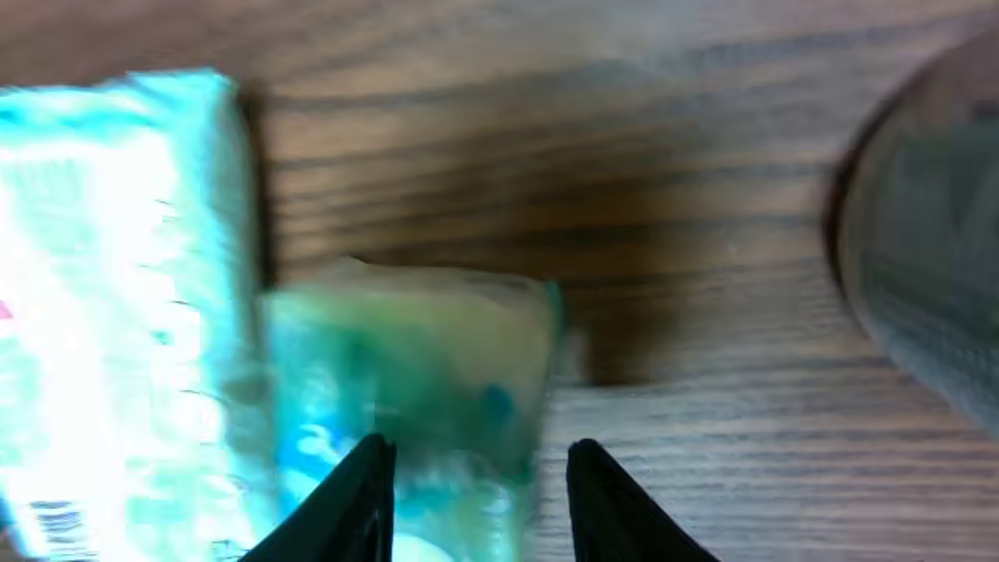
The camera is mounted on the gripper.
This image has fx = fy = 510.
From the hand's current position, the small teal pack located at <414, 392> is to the left.
